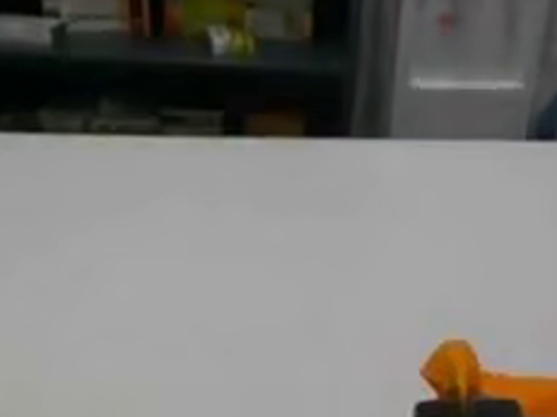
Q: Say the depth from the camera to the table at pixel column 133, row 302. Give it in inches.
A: It's 15.8 inches away.
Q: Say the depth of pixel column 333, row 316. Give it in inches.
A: It's 15.3 inches away.
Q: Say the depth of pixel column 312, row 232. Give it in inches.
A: It's 18.0 inches away.
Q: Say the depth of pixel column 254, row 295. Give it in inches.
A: It's 16.0 inches away.
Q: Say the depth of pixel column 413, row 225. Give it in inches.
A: It's 18.2 inches away.
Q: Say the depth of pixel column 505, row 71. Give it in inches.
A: It's 61.6 inches away.
